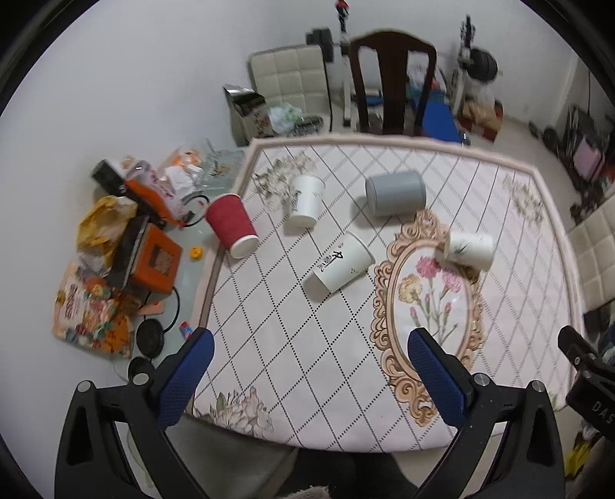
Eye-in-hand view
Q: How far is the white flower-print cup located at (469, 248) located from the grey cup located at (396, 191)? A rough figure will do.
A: Approximately 0.16 metres.
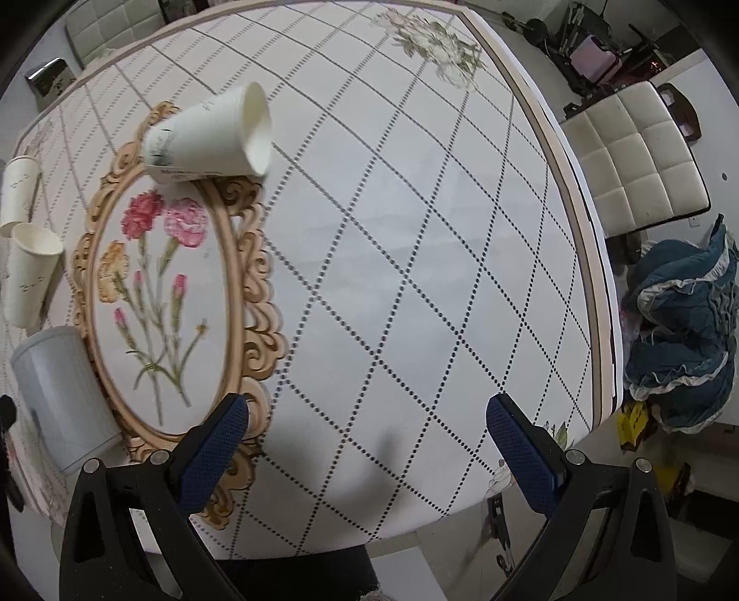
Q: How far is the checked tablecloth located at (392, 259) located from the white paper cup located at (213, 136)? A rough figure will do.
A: Approximately 0.15 metres.
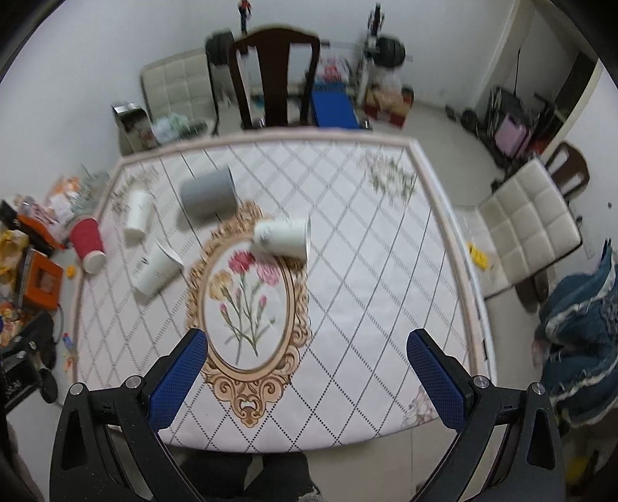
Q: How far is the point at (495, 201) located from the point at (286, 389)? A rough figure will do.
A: Approximately 1.05 metres.
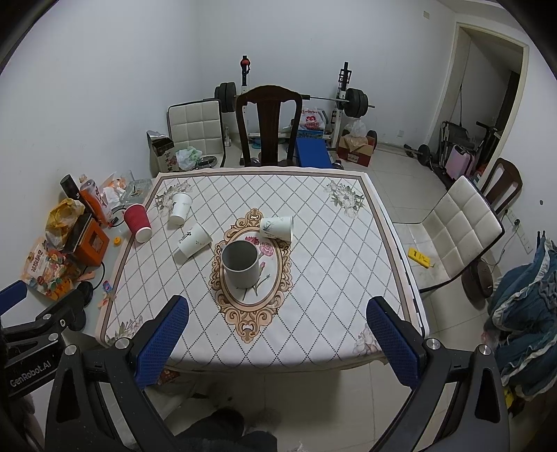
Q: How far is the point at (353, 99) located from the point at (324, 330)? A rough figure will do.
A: Approximately 2.04 metres.
